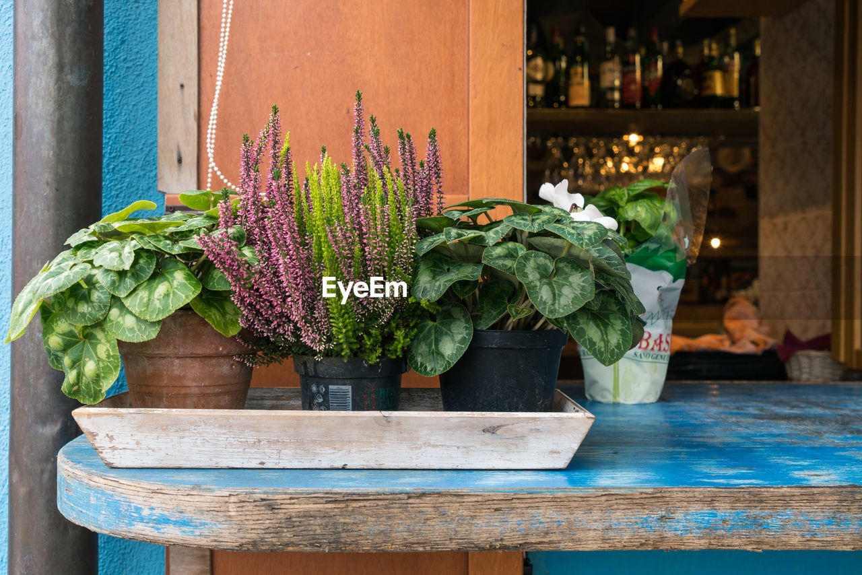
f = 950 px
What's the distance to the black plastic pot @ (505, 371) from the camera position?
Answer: 86.3 cm
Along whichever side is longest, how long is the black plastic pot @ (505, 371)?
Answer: 11.5 cm
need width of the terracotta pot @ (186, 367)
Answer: 11.9 cm
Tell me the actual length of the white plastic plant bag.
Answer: 32.2 cm
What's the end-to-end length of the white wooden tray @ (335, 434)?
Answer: 43.4 cm
